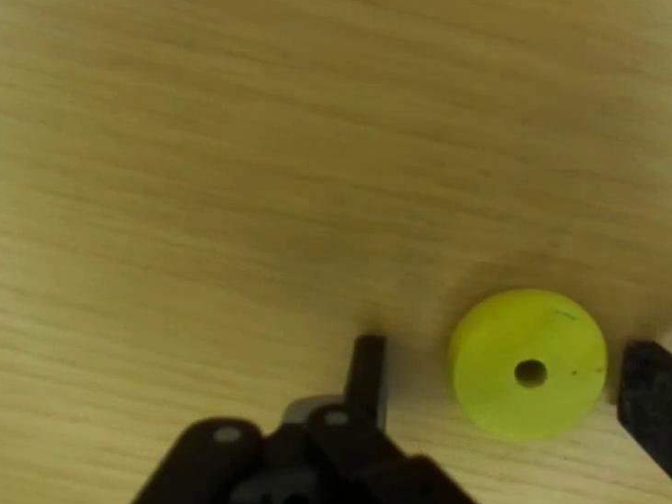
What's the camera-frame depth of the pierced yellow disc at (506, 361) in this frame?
15.0 cm.

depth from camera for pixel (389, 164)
14.8 cm.

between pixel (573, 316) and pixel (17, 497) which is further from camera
Pixel (17, 497).

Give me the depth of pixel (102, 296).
16.6 cm.

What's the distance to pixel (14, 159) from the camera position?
15.6 cm.

